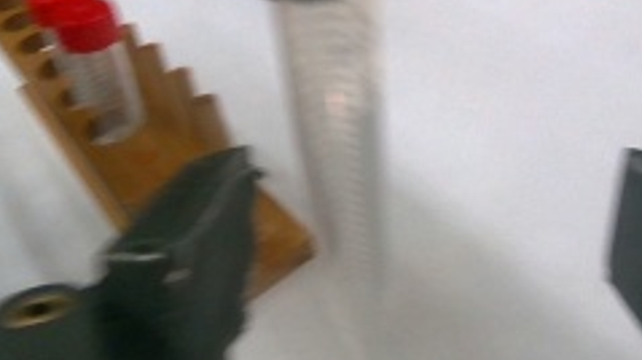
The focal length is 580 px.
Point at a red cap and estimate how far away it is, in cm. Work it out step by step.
Position in the image: (84, 17)
Opposite edges: (57, 33), (111, 15)
Span in pixels = √((111 - 57)² + (33 - 15)²) = 57 px
Actual span ≈ 1.9 cm
Depth = focal length · actual span / span in pixels = 580 · 1.9 / 57 = 19.3 cm
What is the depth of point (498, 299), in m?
0.249
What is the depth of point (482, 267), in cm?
26.1
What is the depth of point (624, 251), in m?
0.094
